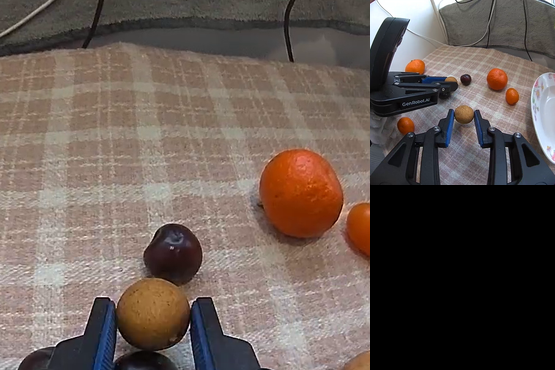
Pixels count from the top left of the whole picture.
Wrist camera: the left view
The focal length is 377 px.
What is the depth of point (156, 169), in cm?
18.6
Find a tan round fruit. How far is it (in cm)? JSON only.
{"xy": [152, 313], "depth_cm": 11.6}
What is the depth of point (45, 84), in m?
0.214
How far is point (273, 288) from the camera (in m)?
0.155
